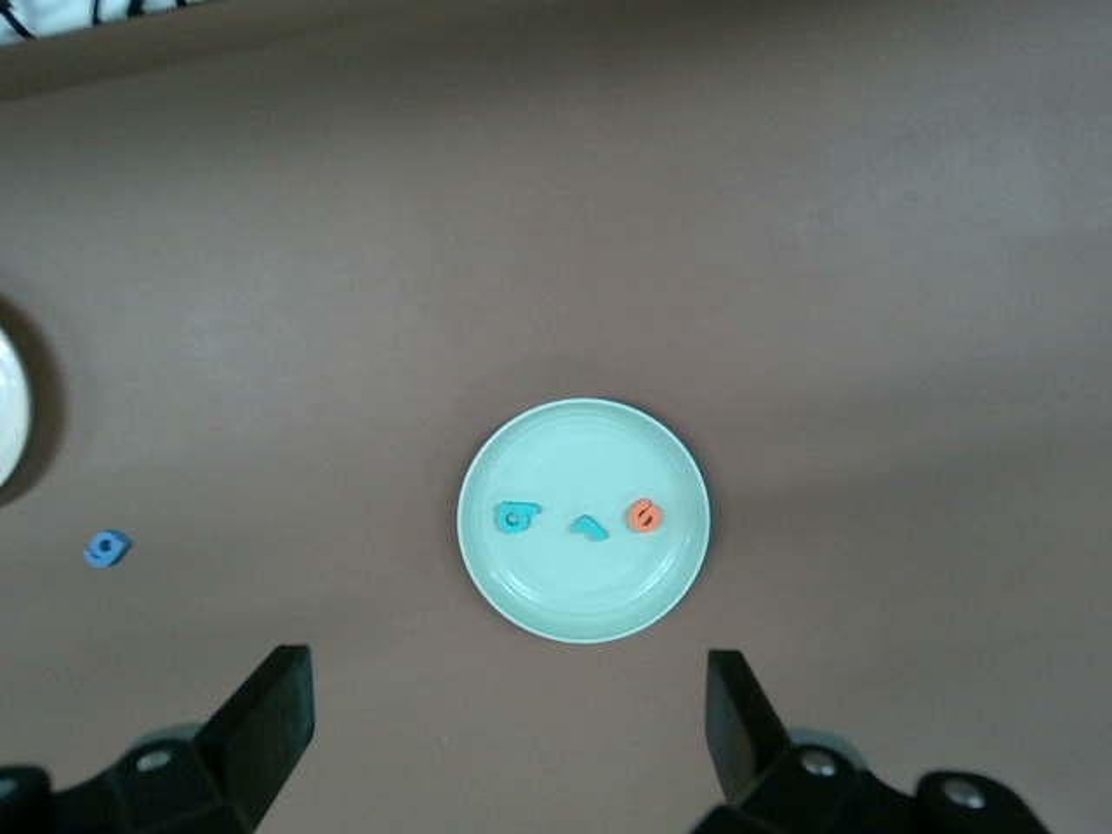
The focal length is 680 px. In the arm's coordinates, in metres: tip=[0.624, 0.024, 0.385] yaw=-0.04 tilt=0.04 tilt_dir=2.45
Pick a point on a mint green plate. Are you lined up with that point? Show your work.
Mint green plate: pixel (577, 459)
Spot straight below the gripper: (559, 451)
Gap right in the picture ~ 0.015 m
Gap up in the picture ~ -0.007 m
Picture right, in the arm's axes = (cos(yaw), sin(yaw)) = (cos(-0.04), sin(-0.04)) = (0.999, -0.040)
Picture up, in the arm's axes = (-sin(yaw), cos(yaw)) = (0.040, 0.999)
Move = gap right * picture right + gap up * picture up = 0.015 * (0.999, -0.040) + (-0.007) * (0.040, 0.999) = (0.015, -0.008) m
Target = tip + move = (0.624, 0.024) + (0.015, -0.008) = (0.639, 0.016) m
Length of the move = sqrt(0.015**2 + (-0.008)**2) = 0.017 m
Lined up (within 0.02 m)? 0.017 < 0.02, so yes
